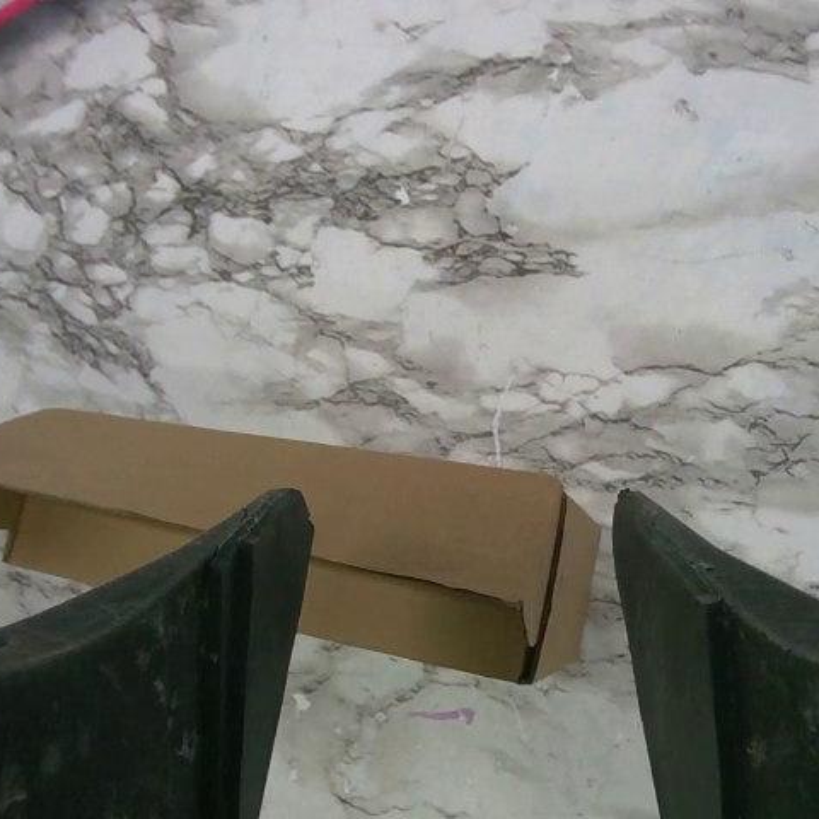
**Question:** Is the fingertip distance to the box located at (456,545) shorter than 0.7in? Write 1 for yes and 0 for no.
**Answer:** 0

